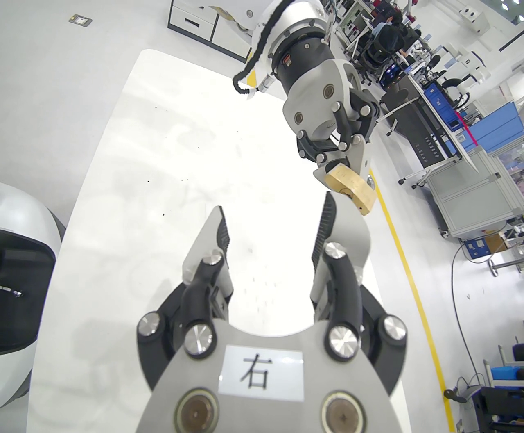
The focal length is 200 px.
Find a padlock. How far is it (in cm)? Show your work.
Position in the image: (351, 187)
Edges: (330, 170), (373, 205)
Span in the image = √((373 − 330)² + (205 − 170)²) = 55 px
True span ≈ 4.7 cm
Distance = focal length × true span / span in the image = 200 × 4.7 / 55 = 17.1 cm
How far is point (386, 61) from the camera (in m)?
3.715
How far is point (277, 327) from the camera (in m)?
0.311
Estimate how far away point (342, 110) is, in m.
0.162
